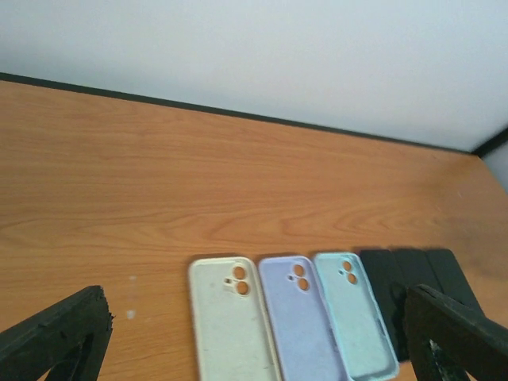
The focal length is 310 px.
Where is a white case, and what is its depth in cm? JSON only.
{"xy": [230, 317], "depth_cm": 31.9}
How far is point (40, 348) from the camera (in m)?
0.066
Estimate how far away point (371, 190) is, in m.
0.542
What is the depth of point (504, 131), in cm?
79.3
